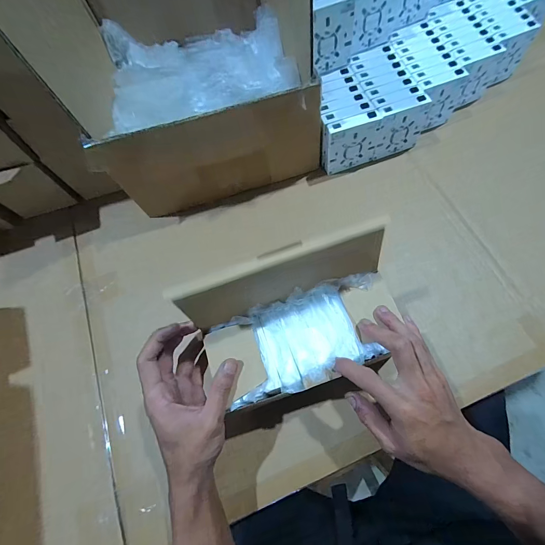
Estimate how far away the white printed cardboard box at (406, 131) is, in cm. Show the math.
Edge pixels: (427, 95), (375, 161)
Actual size ≈ 14.1 cm
Size in the image = √((427 - 375)² + (161 - 95)²) = 84 px
Focal length ≈ 290 px
Distance from the camera = focal length · actual size / size in the image = 290 · 14.1 / 84 = 48.7 cm
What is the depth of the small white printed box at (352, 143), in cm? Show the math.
Edge pixels: (377, 112), (327, 174)
Actual size ≈ 13.2 cm
Size in the image = √((377 - 327)² + (174 - 112)²) = 80 px
Distance from the camera = focal length · actual size / size in the image = 290 · 13.2 / 80 = 47.9 cm
